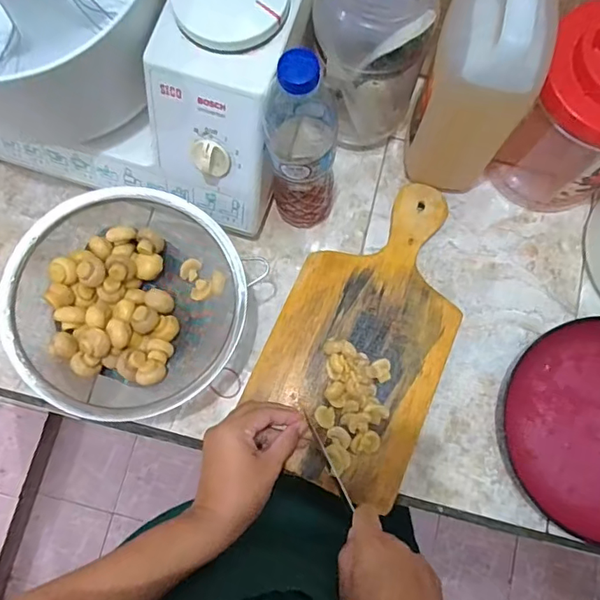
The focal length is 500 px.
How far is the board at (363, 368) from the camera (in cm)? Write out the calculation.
Edge pixels: (428, 185), (309, 481)
Real size: about 34.3 cm
Size in pixels = sqrt((428 - 309)^2 + (481 - 185)^2) = 319 px
Depth = focal length * real size / size in pixels = 500 * 34.3 / 319 = 53.8 cm
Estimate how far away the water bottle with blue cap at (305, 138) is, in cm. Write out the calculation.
Edge pixels: (300, 47), (300, 228)
Real size: about 17.2 cm
Size in pixels = 228 - 47 = 181 px
Depth = focal length * real size / size in pixels = 500 * 17.2 / 181 = 47.5 cm
